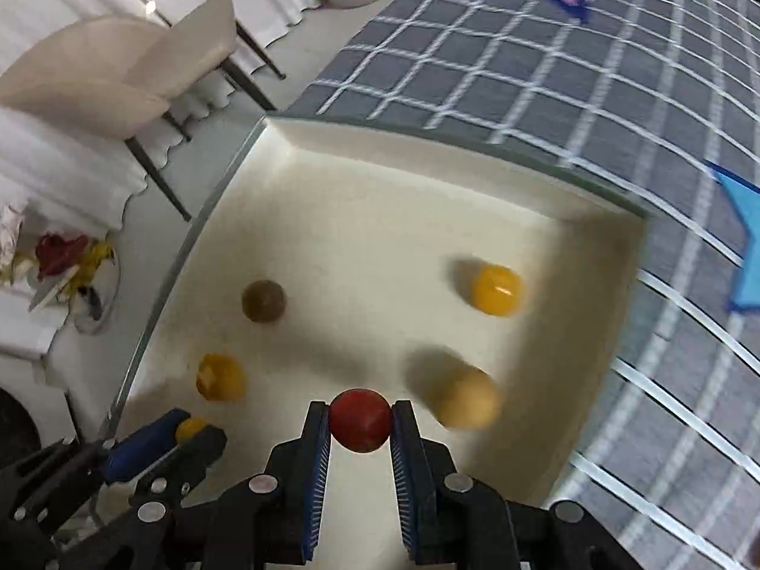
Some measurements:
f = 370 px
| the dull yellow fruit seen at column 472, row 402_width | 0.025 m |
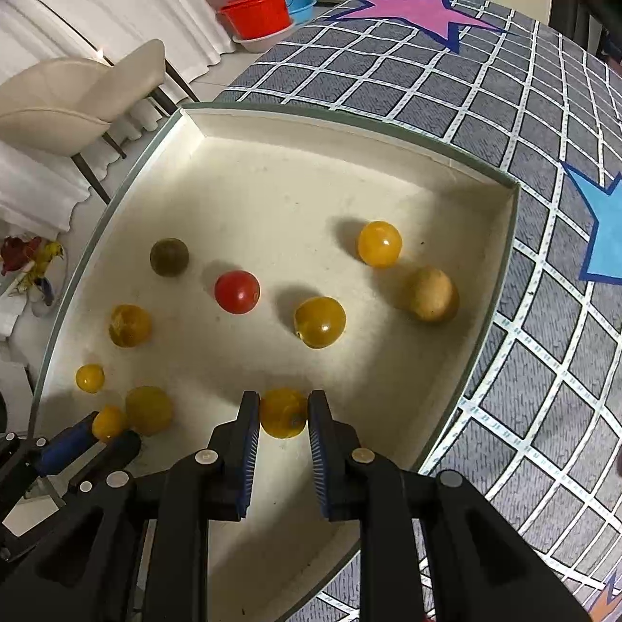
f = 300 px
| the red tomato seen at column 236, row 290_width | 0.021 m |
